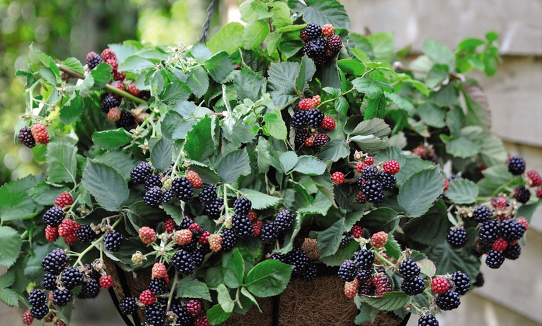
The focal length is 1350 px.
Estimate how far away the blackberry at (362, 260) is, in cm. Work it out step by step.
Endpoints: (353, 259), (374, 259)
Physical size ~ 2.2 cm
Size in pixels = 374 - 353 = 21 px
Depth = focal length * physical size / size in pixels = 1350 * 2.2 / 21 = 141.4 cm
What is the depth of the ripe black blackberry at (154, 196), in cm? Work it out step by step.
Endpoints: (153, 186), (153, 207)
Physical size ~ 2.2 cm
Size in pixels = 207 - 186 = 21 px
Depth = focal length * physical size / size in pixels = 1350 * 2.2 / 21 = 141.4 cm
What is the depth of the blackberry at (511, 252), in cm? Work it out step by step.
Endpoints: (502, 252), (520, 252)
Physical size ~ 2.1 cm
Size in pixels = 520 - 502 = 18 px
Depth = focal length * physical size / size in pixels = 1350 * 2.1 / 18 = 157.5 cm
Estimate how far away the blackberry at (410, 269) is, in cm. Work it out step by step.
Endpoints: (403, 259), (414, 276)
Physical size ~ 2.1 cm
Size in pixels = sqrt((414 - 403)**2 + (276 - 259)**2) = 20 px
Depth = focal length * physical size / size in pixels = 1350 * 2.1 / 20 = 141.8 cm
